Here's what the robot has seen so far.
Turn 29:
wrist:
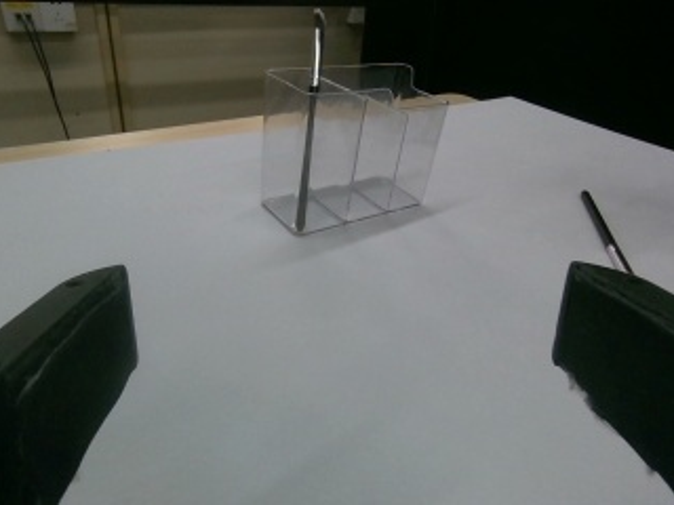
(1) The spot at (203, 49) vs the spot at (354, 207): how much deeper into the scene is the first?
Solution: 1132 mm
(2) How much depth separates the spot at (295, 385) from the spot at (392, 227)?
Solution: 136 mm
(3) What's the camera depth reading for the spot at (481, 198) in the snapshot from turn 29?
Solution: 413 mm
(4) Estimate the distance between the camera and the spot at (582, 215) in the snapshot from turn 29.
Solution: 411 mm
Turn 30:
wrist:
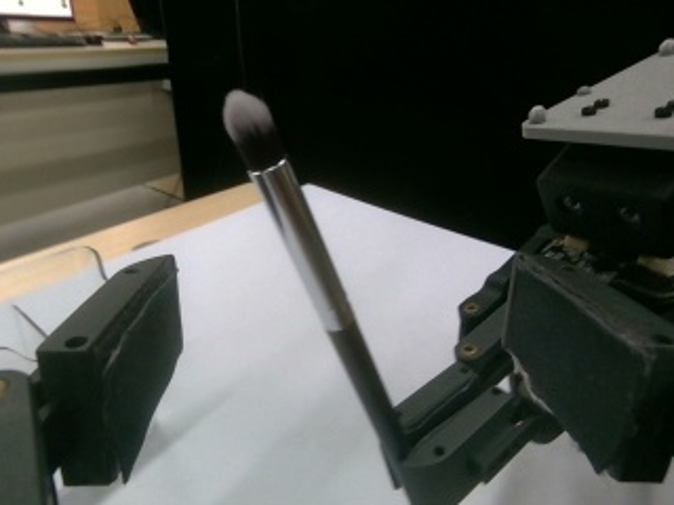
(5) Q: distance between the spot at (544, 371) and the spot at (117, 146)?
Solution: 1730 mm
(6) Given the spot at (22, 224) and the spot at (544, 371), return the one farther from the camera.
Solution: the spot at (22, 224)
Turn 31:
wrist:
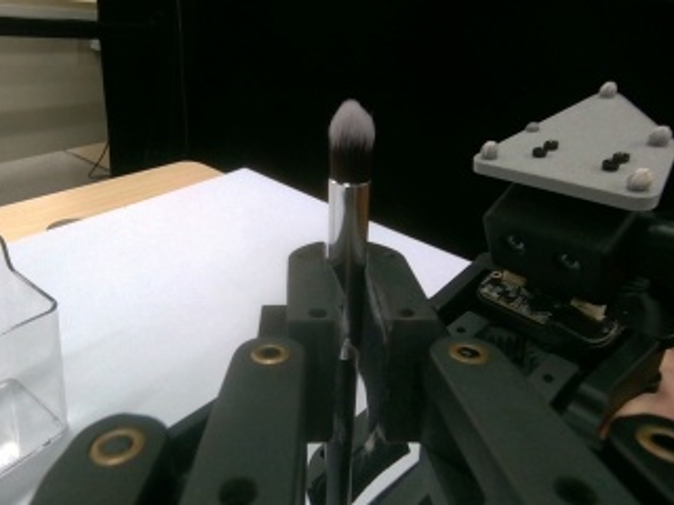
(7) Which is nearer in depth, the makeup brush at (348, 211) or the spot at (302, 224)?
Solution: the makeup brush at (348, 211)
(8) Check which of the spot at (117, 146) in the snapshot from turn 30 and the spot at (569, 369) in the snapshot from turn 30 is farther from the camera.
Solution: the spot at (117, 146) in the snapshot from turn 30
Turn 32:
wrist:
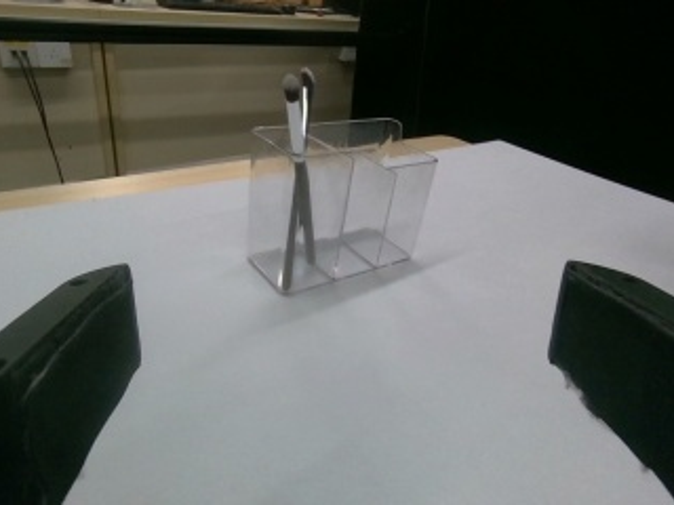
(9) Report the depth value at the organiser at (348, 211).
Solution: 307 mm
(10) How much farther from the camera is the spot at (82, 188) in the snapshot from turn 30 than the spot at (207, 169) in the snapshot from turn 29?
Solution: 1105 mm
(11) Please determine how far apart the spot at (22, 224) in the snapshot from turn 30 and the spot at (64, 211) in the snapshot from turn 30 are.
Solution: 163 mm
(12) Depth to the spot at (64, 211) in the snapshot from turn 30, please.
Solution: 1701 mm
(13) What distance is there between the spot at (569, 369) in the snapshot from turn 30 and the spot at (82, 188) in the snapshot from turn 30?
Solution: 1702 mm
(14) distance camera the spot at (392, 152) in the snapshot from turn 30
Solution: 1126 mm
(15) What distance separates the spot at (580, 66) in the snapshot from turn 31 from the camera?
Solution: 798 mm
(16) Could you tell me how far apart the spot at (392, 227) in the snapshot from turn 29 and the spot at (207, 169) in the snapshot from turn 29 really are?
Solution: 171 mm
